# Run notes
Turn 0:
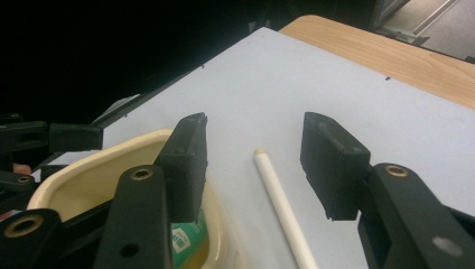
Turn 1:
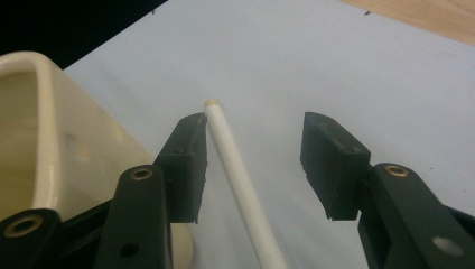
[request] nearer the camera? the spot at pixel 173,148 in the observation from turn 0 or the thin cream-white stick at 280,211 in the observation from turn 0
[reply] spot at pixel 173,148 in the observation from turn 0
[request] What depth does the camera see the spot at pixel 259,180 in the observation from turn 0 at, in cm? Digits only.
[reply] 22
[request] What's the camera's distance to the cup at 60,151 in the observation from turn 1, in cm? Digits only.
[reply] 6
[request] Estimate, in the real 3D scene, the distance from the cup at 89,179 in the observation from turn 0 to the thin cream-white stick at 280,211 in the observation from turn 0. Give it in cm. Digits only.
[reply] 14
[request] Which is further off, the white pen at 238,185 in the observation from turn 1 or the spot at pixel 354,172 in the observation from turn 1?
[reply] white pen at 238,185 in the observation from turn 1
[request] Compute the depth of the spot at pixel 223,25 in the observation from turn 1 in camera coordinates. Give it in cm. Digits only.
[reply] 26
